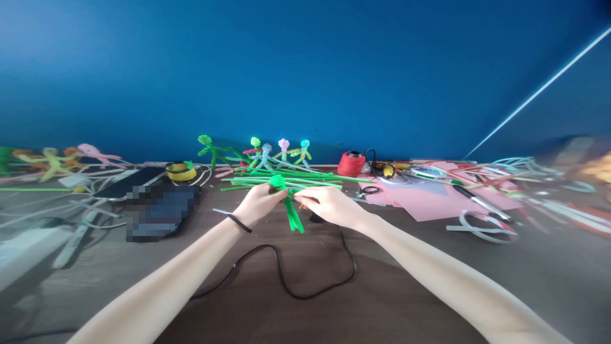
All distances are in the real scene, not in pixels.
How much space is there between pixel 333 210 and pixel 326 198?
0.078ft

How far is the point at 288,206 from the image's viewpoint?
0.28 metres

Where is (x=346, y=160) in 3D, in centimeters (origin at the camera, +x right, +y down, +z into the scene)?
(13.3, -4.8, 43.4)

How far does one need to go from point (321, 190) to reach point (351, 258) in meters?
0.16

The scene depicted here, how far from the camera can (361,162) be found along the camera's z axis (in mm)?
428

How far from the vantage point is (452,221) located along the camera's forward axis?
336 millimetres

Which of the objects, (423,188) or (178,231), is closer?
(178,231)

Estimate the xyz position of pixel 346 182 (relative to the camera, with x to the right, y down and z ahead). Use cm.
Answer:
(13.5, 3.6, 44.0)

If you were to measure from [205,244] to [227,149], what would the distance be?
351 millimetres

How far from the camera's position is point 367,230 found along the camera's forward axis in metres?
0.21

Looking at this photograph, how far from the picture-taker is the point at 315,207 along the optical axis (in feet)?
0.77

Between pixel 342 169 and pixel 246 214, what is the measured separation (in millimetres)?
329

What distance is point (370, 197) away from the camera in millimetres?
388

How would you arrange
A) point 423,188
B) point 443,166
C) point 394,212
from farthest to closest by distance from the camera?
1. point 443,166
2. point 423,188
3. point 394,212

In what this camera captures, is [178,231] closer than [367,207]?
Yes

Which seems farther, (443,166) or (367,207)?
(443,166)

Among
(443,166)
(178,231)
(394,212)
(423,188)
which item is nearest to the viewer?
(178,231)

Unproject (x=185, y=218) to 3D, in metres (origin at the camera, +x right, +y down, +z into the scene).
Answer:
(-0.236, 0.124, 0.314)

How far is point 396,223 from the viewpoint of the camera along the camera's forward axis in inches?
13.04

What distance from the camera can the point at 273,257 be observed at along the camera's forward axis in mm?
251

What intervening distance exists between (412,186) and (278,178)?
39.4 cm

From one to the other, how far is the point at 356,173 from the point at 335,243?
10.45 inches

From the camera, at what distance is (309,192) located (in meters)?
0.24
